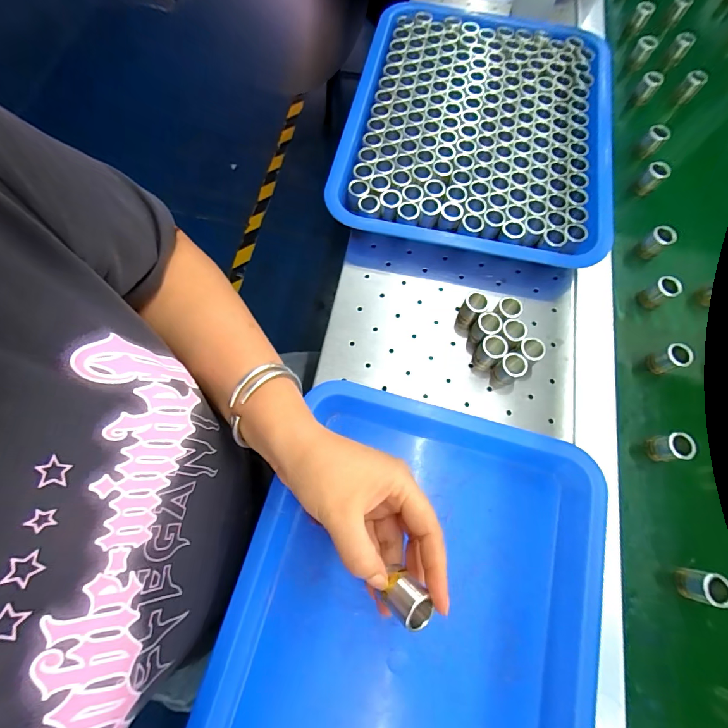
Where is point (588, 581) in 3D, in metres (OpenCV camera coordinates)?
(0.164, 0.159, 0.280)

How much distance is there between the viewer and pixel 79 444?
0.610ft

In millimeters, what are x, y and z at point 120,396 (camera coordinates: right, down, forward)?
(-129, 17, 202)

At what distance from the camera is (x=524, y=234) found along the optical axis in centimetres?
39.2

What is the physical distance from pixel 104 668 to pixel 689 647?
41.7 cm

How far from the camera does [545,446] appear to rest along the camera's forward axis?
1.050ft

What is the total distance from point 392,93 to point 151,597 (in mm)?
535

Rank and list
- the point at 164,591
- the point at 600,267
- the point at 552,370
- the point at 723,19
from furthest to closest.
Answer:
the point at 723,19 > the point at 600,267 > the point at 552,370 > the point at 164,591

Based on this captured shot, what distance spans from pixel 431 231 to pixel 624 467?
0.947 feet

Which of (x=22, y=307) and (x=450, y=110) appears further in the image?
(x=450, y=110)

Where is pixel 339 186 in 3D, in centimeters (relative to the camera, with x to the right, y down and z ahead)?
(-2.6, -18.9, 40.7)

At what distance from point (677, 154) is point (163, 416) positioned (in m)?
1.09

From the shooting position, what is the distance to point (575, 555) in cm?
29.0

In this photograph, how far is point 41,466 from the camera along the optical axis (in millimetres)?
171

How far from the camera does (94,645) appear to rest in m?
0.19

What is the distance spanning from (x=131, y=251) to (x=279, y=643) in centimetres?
30.4

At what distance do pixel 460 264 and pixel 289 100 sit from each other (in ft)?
4.33

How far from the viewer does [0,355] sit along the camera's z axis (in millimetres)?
160

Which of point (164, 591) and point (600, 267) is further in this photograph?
point (600, 267)

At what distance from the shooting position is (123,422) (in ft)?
0.66

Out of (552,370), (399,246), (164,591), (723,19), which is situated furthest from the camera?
(723,19)

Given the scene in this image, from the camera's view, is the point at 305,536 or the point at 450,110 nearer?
the point at 305,536

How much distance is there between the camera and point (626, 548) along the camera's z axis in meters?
0.33
